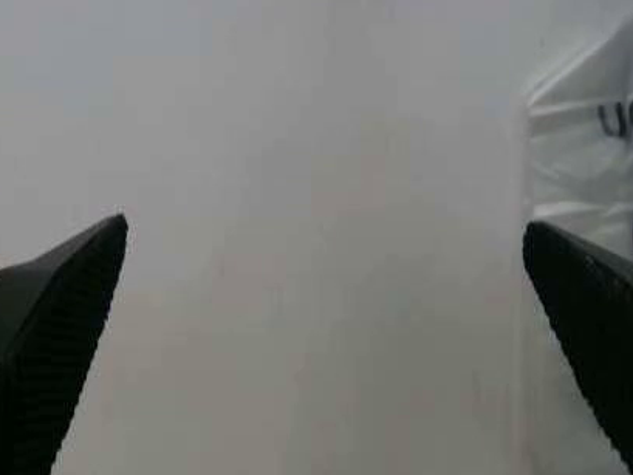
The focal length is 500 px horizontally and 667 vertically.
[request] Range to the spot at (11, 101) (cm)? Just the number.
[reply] 54.4
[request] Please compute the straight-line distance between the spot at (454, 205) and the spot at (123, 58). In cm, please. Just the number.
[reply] 37.4
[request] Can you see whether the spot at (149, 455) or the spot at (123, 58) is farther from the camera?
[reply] spot at (149, 455)
